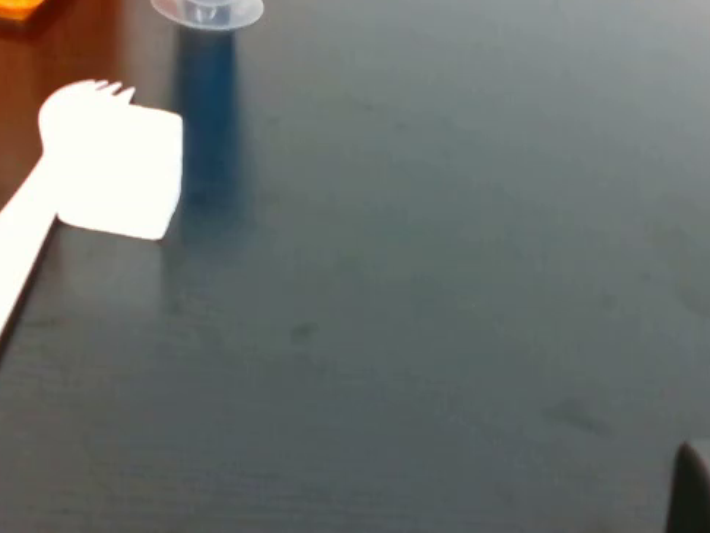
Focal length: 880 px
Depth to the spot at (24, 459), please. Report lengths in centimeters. 22.8
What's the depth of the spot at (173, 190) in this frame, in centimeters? 30.1
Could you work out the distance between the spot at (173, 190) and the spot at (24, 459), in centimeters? 10.7
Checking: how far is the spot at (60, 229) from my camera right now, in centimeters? 29.6
